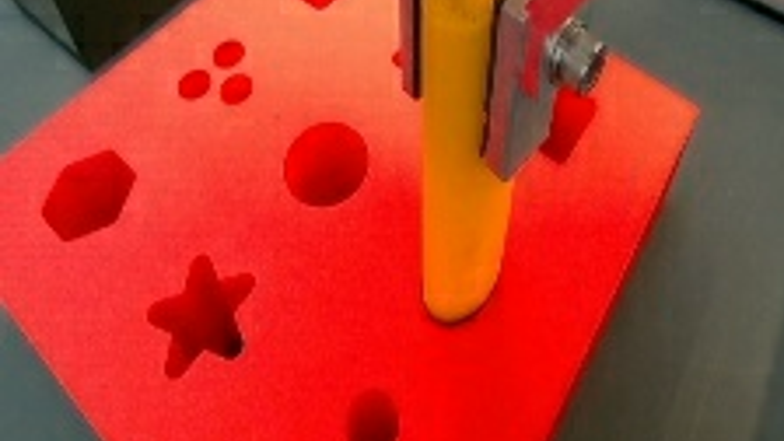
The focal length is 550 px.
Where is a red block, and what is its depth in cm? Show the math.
Position in the image: (239, 313)
Edge pixels: (43, 131), (555, 420)
Size in pixels = sqrt((555 - 43)^2 + (420 - 131)^2) = 588 px
Real size: about 23.0 cm
Depth = focal length * real size / size in pixels = 550 * 23.0 / 588 = 21.5 cm
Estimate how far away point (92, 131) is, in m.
0.236
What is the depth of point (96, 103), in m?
0.244
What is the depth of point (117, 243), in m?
0.209
